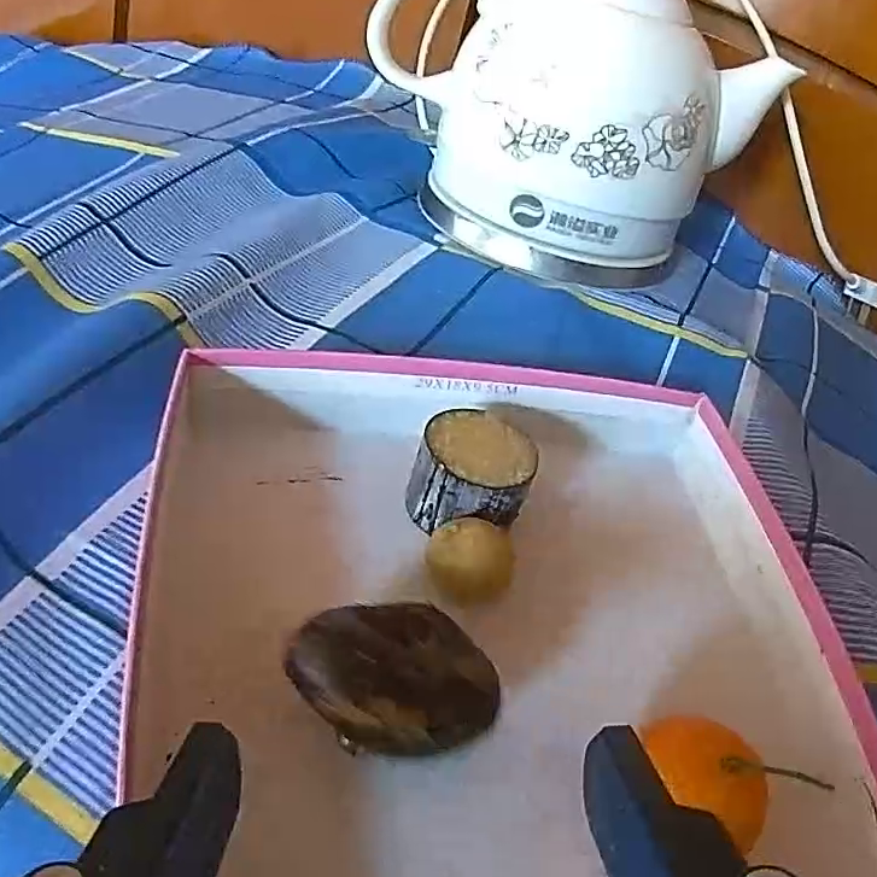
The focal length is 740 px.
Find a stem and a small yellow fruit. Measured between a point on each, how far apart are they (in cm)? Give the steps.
Stem: pixel (787, 772), depth: about 18.9 cm
Small yellow fruit: pixel (471, 560), depth: about 20.3 cm
Gap across the image: about 11.2 cm
Depth gap = 20.3 - 18.9 = 1.4 cm
Distance = sqrt(gap across the image^2 + depth gap^2) = sqrt(11.2^2 + 1.4^2) = 11.3 cm
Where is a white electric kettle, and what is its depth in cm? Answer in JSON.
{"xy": [579, 120], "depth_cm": 30.4}
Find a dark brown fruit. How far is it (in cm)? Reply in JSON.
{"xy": [395, 677], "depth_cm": 15.7}
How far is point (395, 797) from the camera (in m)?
0.17
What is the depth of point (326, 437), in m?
0.24
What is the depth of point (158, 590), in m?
0.18
